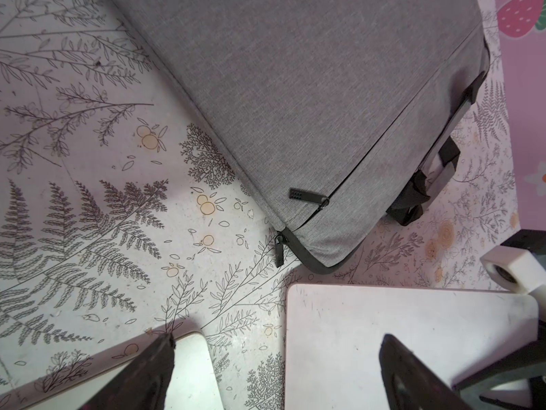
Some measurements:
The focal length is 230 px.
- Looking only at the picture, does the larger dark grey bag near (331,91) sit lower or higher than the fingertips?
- higher
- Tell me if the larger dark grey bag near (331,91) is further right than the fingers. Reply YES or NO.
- YES
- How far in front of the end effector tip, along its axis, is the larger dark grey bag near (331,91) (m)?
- 0.144 m
